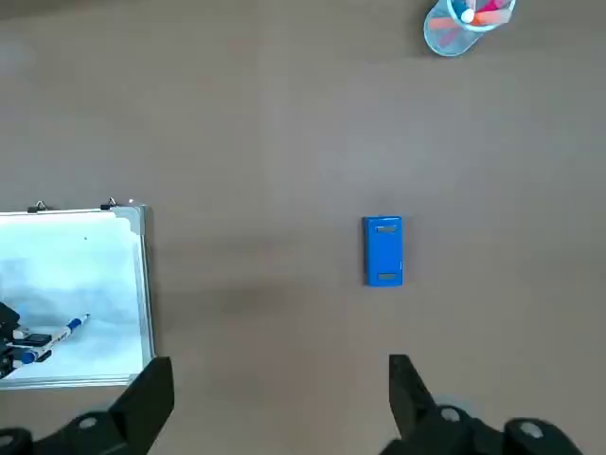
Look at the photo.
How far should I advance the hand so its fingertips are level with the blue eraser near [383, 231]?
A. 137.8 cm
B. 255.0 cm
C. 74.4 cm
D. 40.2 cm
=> D. 40.2 cm
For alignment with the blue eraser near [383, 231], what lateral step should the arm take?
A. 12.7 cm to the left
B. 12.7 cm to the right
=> B. 12.7 cm to the right
